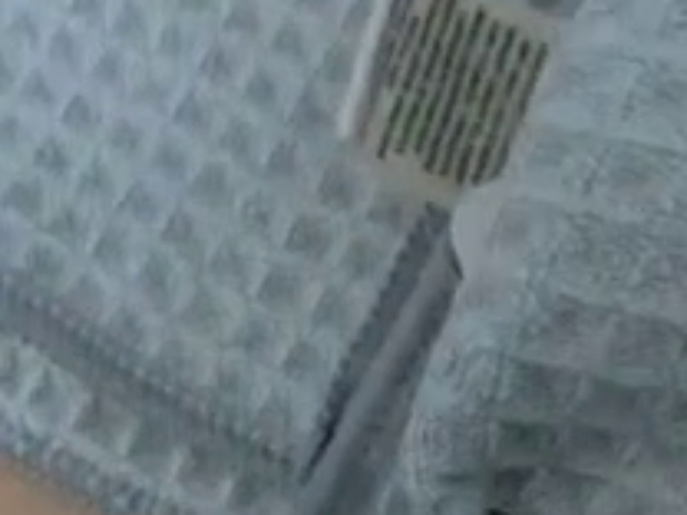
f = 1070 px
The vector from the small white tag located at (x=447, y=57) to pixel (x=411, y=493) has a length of 5 cm.
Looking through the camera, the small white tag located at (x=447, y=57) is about 13 cm away.
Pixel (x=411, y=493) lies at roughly 11 cm from the camera.
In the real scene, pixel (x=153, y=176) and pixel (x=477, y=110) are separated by 4 cm, point to point.
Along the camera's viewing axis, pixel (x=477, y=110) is 12 cm out.
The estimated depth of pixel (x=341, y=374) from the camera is 12 cm.
